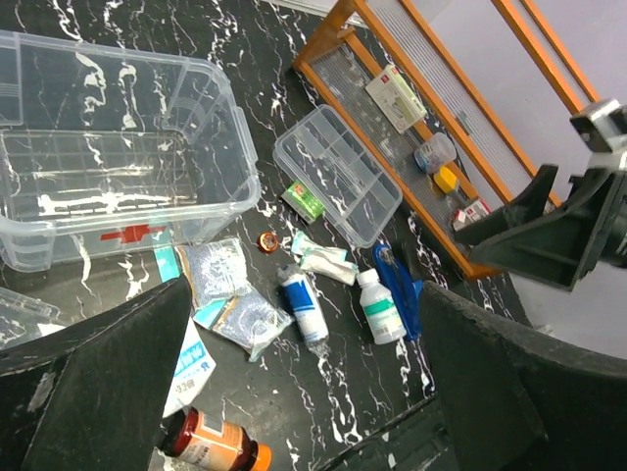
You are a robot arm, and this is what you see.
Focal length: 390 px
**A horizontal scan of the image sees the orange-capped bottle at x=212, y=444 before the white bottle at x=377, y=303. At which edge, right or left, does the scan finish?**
right

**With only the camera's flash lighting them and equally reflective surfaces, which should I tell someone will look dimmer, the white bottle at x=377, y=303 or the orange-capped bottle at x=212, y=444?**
the white bottle

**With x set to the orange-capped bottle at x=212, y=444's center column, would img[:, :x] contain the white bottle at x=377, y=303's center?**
no

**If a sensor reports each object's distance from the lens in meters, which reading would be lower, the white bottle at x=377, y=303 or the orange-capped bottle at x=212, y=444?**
the orange-capped bottle

